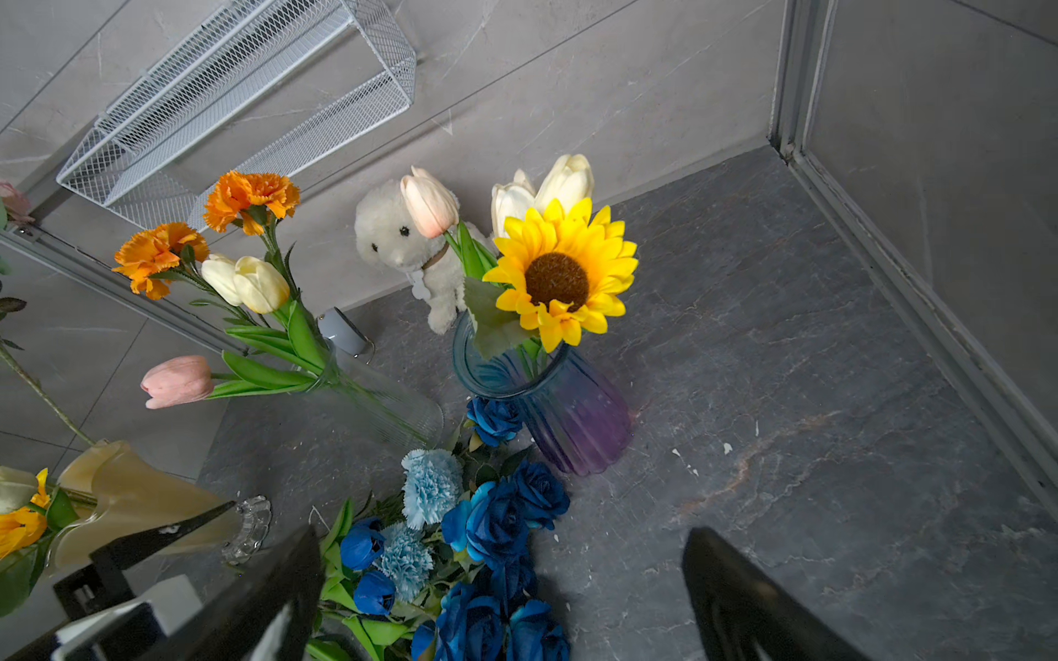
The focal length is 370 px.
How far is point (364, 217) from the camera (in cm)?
49.4
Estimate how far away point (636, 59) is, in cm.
47.7
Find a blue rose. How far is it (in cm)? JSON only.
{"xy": [545, 501], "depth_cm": 37.2}
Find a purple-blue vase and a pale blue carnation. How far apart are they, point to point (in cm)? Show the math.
Purple-blue vase: at (571, 405), depth ≈ 31.1 cm
Pale blue carnation: at (431, 487), depth ≈ 38.1 cm
Difference across the image ≈ 16.1 cm
Depth difference = 38.1 − 31.1 = 7.0 cm
Total distance = √(difference across the image² + depth difference²) = √(16.1² + 7.0²) = 17.6 cm
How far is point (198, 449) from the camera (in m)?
0.804
